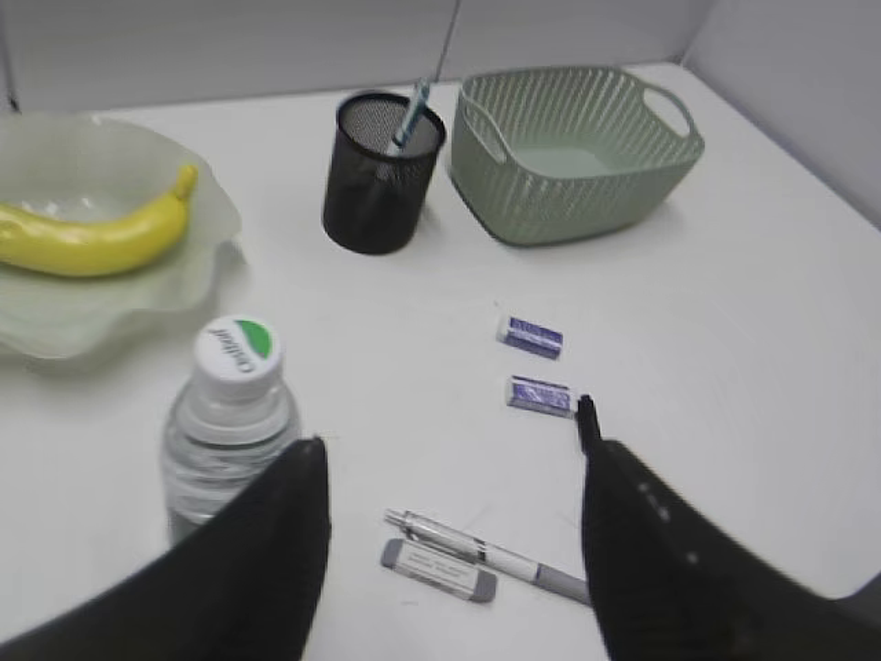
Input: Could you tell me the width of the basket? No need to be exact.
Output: 22 cm
